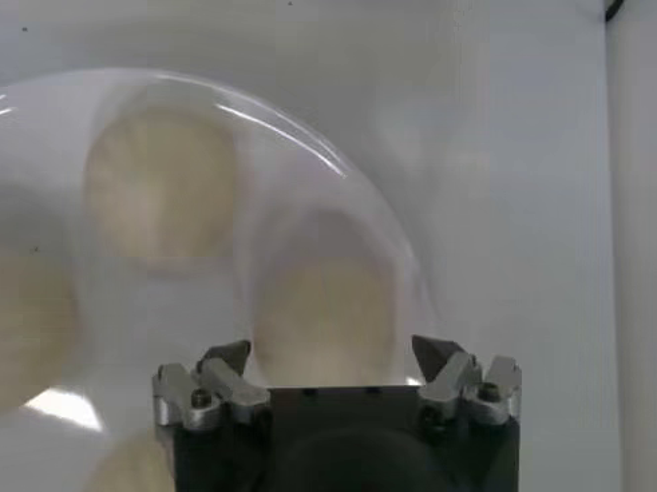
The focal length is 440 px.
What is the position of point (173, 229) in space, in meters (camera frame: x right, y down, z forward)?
(-0.088, -0.009, 0.250)

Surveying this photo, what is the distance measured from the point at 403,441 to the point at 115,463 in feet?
0.60

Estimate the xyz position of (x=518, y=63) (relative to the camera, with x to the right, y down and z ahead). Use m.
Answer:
(0.145, -0.140, 0.341)

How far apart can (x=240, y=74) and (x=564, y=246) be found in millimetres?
263

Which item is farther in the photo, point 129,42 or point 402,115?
point 402,115

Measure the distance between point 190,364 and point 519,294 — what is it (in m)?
0.23

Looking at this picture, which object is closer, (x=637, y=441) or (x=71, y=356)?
(x=71, y=356)

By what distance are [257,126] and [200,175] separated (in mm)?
44

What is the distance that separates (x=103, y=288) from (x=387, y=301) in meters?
0.16

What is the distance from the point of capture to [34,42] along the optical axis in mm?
245

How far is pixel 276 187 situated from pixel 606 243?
26.4 cm

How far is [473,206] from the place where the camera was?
31.3 centimetres

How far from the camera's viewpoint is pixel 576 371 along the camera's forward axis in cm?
33.1

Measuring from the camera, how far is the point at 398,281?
281 millimetres

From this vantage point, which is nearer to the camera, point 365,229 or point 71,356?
point 71,356

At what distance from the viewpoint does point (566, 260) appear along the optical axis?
33.5 centimetres

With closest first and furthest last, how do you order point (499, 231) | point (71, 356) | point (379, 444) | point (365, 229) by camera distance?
point (379, 444) < point (71, 356) < point (365, 229) < point (499, 231)

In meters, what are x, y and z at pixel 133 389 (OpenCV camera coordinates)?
(-0.107, 0.079, 0.240)

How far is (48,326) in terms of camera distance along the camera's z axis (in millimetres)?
229

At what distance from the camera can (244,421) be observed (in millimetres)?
143

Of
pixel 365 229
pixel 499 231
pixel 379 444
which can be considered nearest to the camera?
pixel 379 444

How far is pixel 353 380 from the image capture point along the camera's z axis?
0.880 feet

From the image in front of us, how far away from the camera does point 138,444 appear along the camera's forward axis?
0.24m
